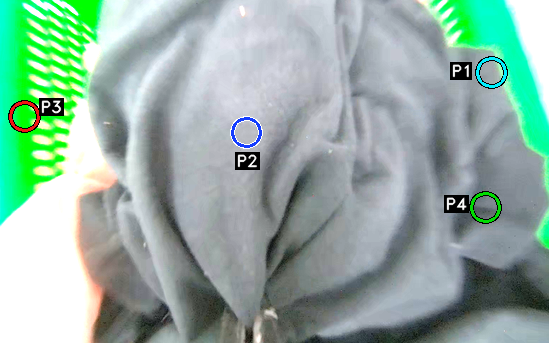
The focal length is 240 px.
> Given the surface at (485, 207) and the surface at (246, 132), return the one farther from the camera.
the surface at (485, 207)
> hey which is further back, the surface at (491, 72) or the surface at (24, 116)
the surface at (491, 72)
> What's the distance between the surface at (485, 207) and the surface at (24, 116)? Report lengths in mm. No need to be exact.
220 mm
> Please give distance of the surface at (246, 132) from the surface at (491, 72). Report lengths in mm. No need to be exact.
133 mm
